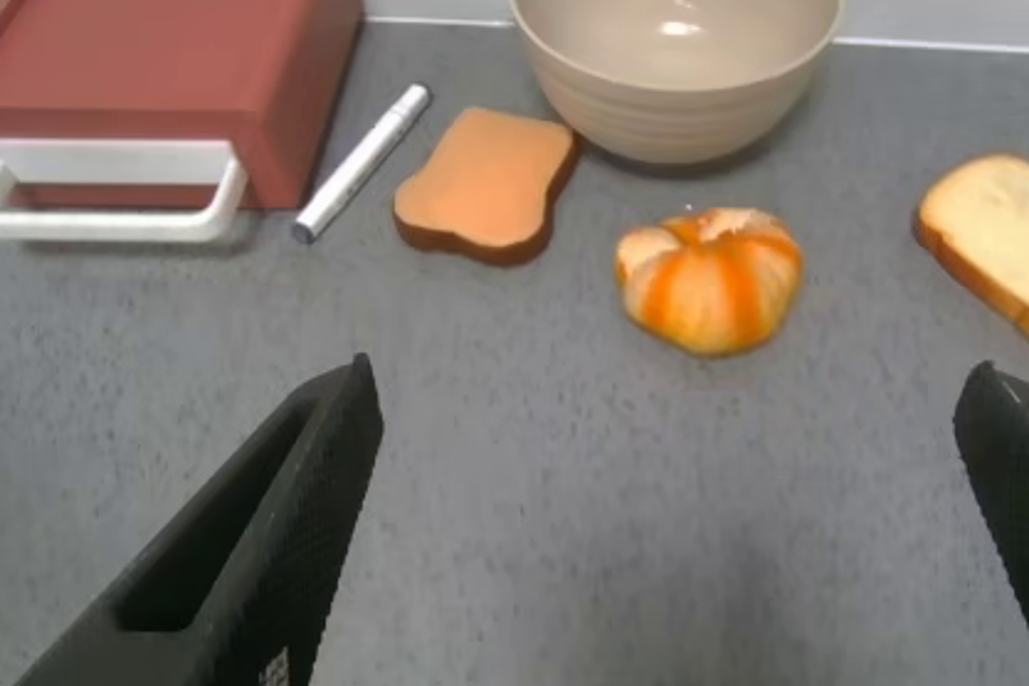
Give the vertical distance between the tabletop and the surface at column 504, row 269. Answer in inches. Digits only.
0.0

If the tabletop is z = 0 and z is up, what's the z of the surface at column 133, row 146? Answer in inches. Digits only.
2.3

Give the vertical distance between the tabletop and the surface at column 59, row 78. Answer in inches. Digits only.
2.9

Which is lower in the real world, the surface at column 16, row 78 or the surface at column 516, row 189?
surface at column 516, row 189

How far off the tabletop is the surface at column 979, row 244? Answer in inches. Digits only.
0.7

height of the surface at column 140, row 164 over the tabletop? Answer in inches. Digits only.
1.8

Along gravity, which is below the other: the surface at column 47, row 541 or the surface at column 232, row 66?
surface at column 47, row 541

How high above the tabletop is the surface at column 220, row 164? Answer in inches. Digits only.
1.8

